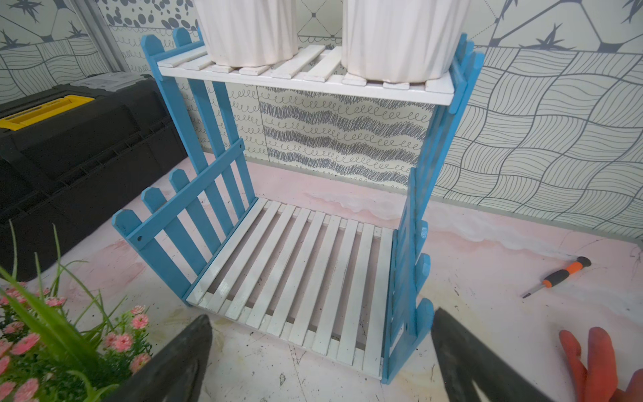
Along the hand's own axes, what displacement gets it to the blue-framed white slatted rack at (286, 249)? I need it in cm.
The hand-frame displacement from the fingertips to the blue-framed white slatted rack at (286, 249) is 5.4 cm to the left, 15.0 cm down and 23.5 cm forward.
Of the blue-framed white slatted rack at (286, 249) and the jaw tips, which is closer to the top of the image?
The blue-framed white slatted rack at (286, 249) is nearer the top of the image than the jaw tips.
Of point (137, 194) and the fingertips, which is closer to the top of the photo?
Point (137, 194) is closer to the top edge than the fingertips.
